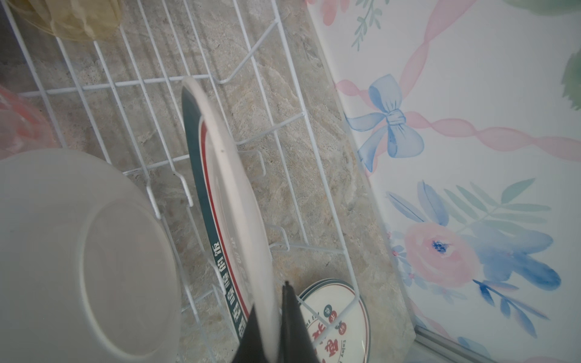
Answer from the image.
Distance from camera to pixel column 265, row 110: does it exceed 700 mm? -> No.
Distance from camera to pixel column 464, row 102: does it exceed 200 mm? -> Yes.
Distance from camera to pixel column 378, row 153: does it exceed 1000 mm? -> No.
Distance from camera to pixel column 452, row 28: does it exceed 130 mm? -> Yes.
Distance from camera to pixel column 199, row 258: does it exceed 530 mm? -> No.
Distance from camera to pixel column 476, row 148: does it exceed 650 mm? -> No.
